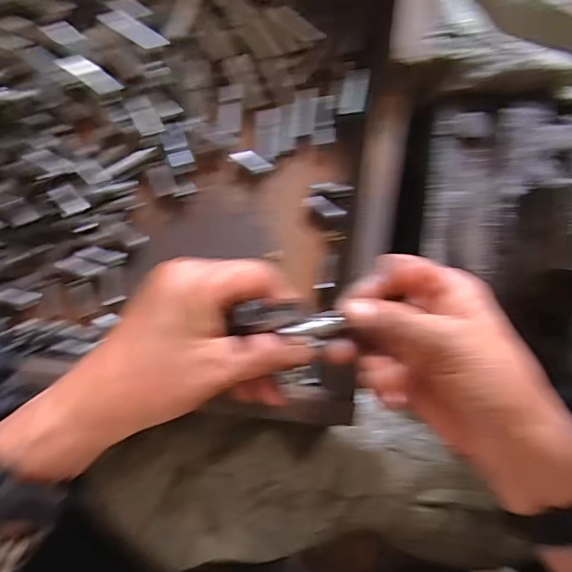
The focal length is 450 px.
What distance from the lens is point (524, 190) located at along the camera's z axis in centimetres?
30.6

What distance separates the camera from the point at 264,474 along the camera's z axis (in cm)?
32.6

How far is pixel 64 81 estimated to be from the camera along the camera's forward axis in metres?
0.297

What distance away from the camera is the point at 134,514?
30.8 centimetres

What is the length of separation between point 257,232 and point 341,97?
4.70 inches

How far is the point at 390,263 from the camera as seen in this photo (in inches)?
10.48

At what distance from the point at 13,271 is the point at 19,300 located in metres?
0.020

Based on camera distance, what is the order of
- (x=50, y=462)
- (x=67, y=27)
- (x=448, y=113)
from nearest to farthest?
(x=50, y=462), (x=67, y=27), (x=448, y=113)

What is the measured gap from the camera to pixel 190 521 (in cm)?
31.6

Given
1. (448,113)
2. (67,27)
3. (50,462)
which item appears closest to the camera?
(50,462)

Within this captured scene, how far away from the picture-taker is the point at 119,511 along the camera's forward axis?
0.308 m

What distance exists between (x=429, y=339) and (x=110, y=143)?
249 mm

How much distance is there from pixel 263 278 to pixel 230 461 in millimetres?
164

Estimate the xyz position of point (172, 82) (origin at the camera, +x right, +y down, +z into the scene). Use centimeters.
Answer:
(-7.9, -14.1, 31.2)

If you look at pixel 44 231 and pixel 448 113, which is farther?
pixel 448 113

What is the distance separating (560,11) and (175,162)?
0.294 metres

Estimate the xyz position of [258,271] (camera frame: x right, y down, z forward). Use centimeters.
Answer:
(-1.4, -0.7, 22.7)

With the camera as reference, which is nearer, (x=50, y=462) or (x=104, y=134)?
(x=50, y=462)

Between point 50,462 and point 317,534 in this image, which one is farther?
point 317,534

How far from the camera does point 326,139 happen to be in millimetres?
340

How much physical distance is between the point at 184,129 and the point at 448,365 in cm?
23.4

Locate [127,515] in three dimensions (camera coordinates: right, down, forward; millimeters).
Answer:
(-108, 157, 308)

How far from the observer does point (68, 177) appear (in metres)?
0.311
